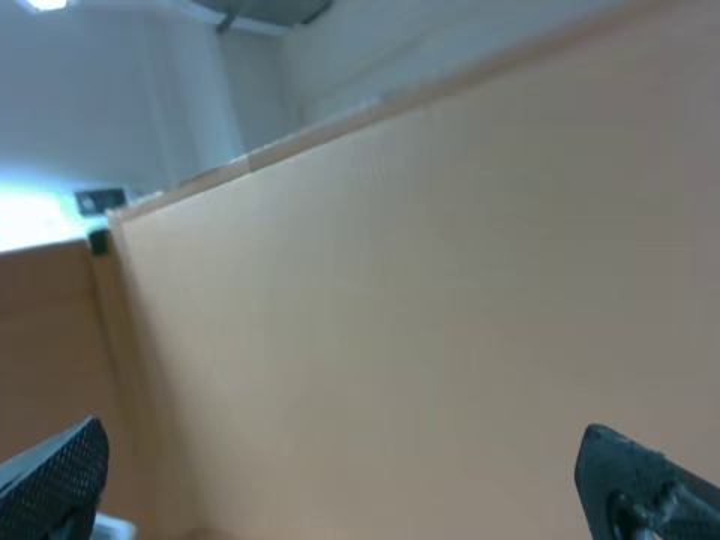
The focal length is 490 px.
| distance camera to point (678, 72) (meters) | 0.466 |
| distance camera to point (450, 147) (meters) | 0.616 |
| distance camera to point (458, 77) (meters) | 0.594 |
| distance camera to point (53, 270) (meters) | 1.038 |
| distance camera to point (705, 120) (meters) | 0.460 |
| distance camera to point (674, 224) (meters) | 0.490 |
